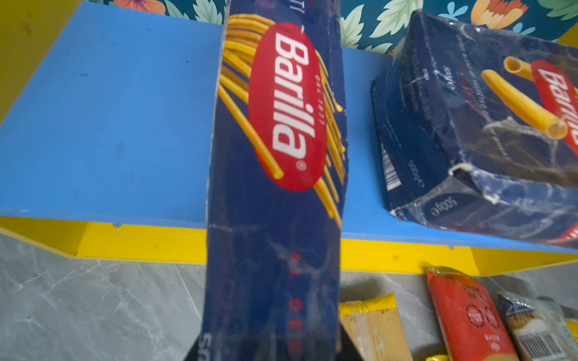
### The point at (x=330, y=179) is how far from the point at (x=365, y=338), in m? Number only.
0.23

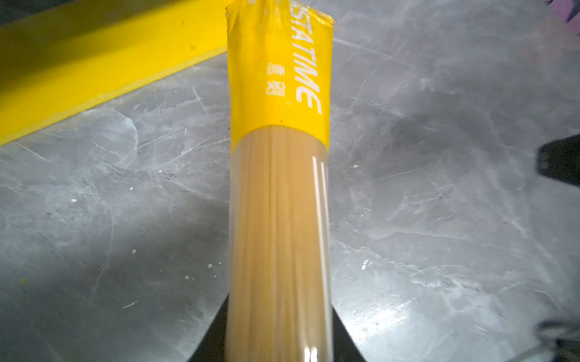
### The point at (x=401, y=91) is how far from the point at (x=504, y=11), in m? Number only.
0.26

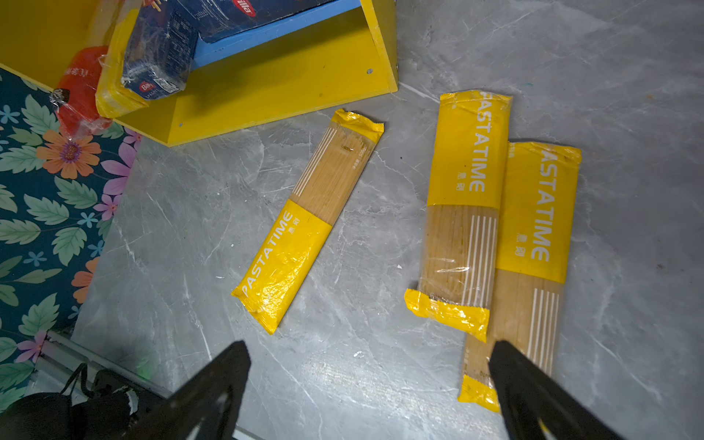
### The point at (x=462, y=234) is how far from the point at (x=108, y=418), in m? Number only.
0.54

